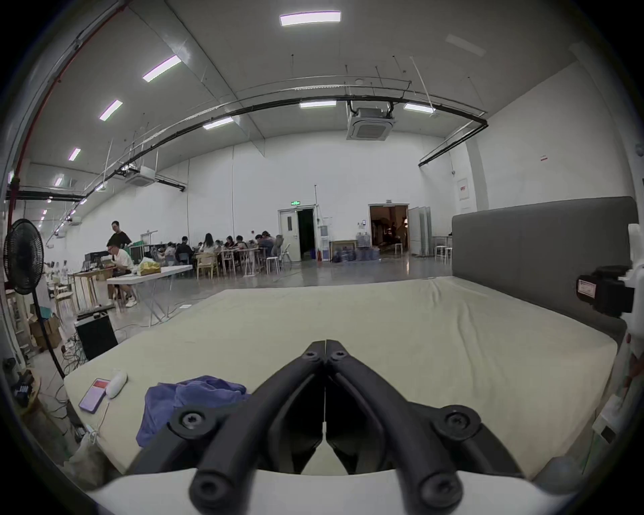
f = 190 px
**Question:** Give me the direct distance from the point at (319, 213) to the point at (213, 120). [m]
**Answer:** Roughly 4.86 metres.

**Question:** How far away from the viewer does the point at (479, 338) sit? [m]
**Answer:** 0.49 metres or so.

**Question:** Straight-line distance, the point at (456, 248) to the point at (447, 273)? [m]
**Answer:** 2.90 metres or so.

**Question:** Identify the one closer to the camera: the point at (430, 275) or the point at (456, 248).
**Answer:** The point at (456, 248) is closer.

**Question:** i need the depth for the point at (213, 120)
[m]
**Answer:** It's roughly 3.04 metres from the lens.

